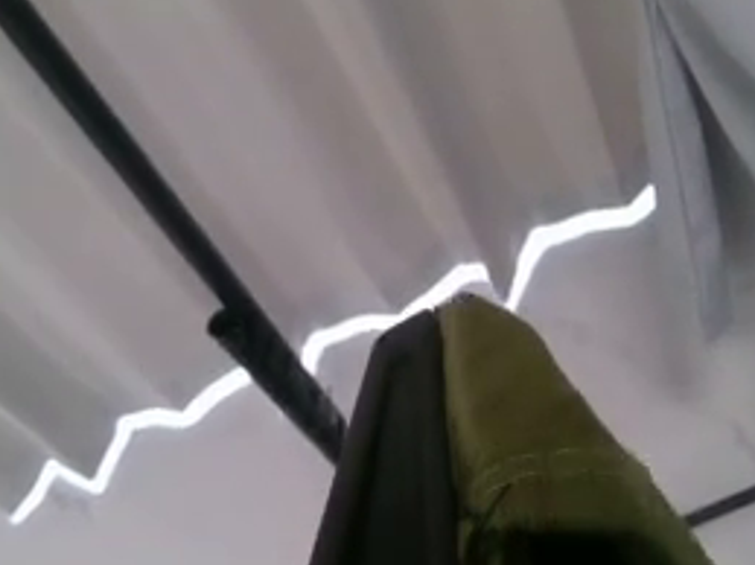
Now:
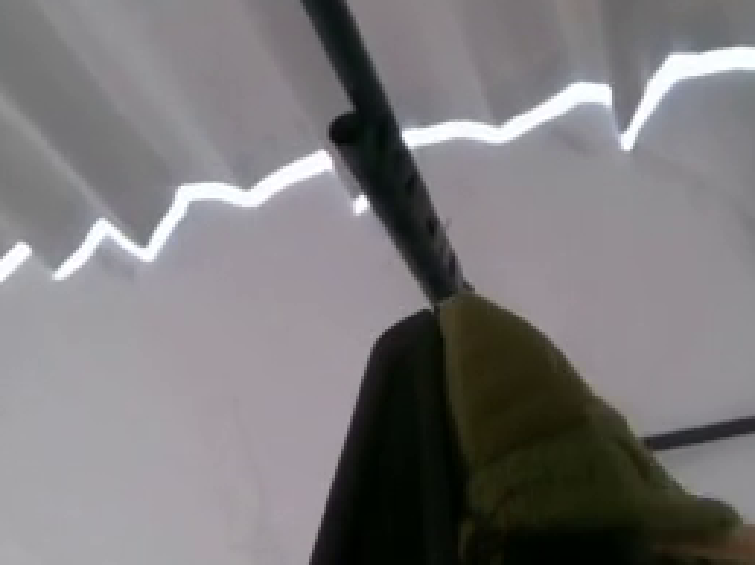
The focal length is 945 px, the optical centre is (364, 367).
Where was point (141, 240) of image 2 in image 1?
[89, 473]
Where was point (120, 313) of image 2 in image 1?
[79, 543]
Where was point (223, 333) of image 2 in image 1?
[177, 544]
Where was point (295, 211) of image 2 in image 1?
[229, 424]
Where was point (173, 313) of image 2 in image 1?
[128, 534]
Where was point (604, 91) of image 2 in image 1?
[481, 270]
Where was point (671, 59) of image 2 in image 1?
[535, 232]
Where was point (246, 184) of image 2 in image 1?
[179, 406]
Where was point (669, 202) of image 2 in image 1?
[556, 351]
